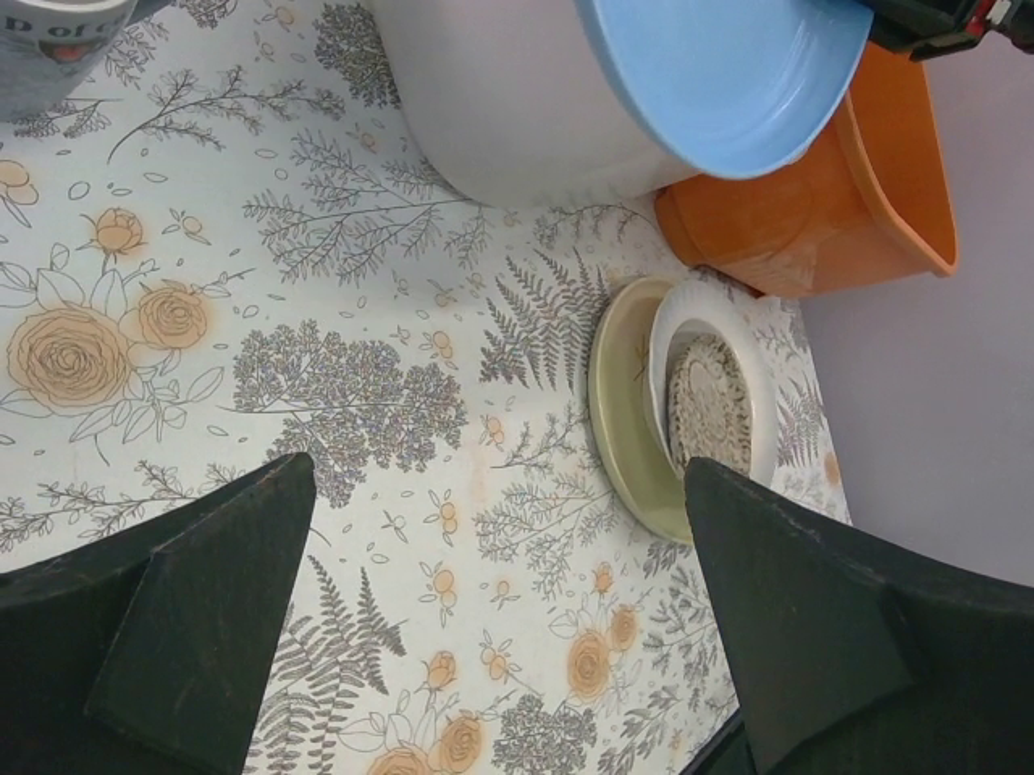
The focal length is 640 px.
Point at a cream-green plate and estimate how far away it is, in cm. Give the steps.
Location: (643, 480)
Edge pixels: (626, 286), (645, 526)
Span in pixels = √((645 − 626)² + (526 − 286)²) = 241 px
True span ≈ 17.7 cm
Depth = focal length × true span ÷ span in pixels = 640 × 17.7 ÷ 241 = 47.0 cm
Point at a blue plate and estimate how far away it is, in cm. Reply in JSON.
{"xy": [734, 84], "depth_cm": 28.3}
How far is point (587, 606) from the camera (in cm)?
40.6
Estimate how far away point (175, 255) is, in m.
0.269
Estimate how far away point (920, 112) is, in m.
0.622
